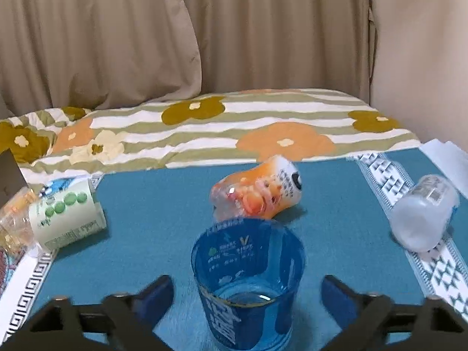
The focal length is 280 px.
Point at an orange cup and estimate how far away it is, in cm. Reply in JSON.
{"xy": [260, 194], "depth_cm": 25.2}
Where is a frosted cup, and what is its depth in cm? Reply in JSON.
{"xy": [423, 211], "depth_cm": 21.7}
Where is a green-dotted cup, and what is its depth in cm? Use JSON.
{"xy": [66, 219], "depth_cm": 25.5}
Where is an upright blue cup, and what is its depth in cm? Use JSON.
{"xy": [249, 286], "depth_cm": 20.3}
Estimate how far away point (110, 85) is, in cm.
127.0
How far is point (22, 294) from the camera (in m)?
0.229
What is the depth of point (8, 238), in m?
0.257
